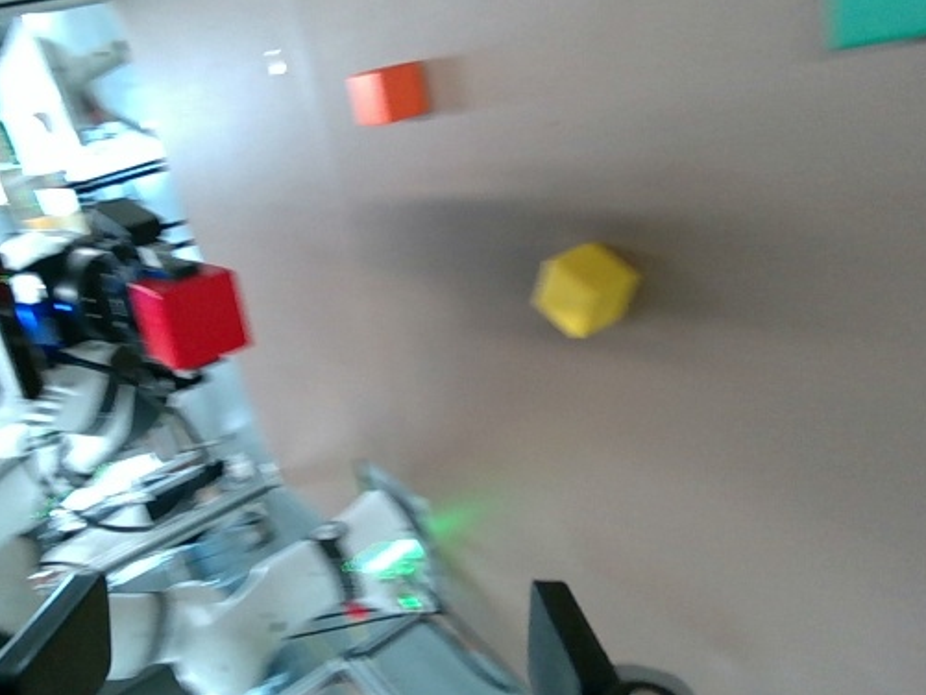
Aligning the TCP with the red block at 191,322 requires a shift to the left.
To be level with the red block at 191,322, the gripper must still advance 26.4cm.
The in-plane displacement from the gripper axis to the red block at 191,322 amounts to 9.4cm to the left and 3.7cm up.
